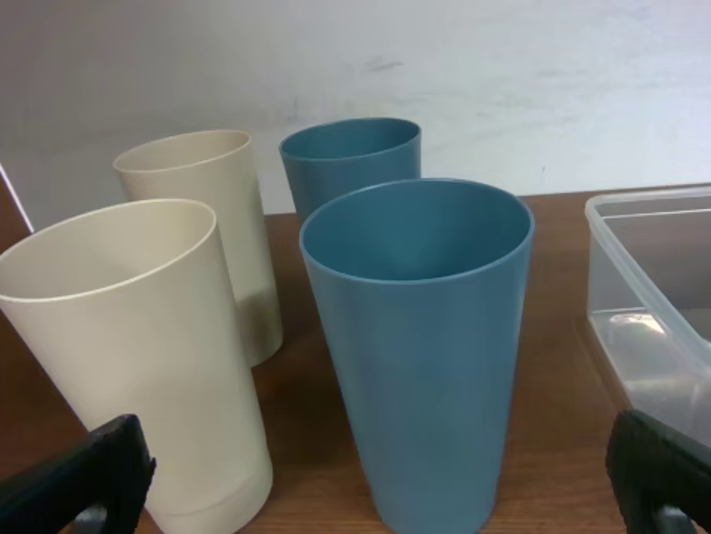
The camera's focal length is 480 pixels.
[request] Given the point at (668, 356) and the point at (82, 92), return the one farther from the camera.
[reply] the point at (82, 92)
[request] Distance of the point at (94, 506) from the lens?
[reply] 0.081 metres
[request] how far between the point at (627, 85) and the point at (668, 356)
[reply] 0.406 metres
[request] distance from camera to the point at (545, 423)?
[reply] 0.298 metres
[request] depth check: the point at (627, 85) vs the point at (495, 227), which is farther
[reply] the point at (627, 85)
